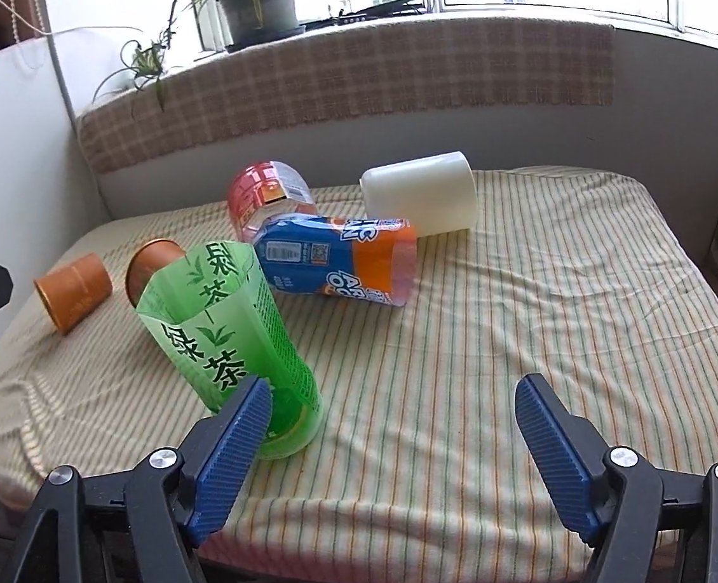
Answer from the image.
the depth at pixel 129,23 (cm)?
About 62.7 cm.
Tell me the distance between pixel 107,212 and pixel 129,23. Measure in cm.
About 44.8 cm.
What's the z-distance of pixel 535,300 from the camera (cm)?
About 26.5 cm.
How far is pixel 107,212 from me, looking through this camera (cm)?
About 68.6 cm.
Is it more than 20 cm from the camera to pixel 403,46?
Yes.
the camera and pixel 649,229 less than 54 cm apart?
Yes.
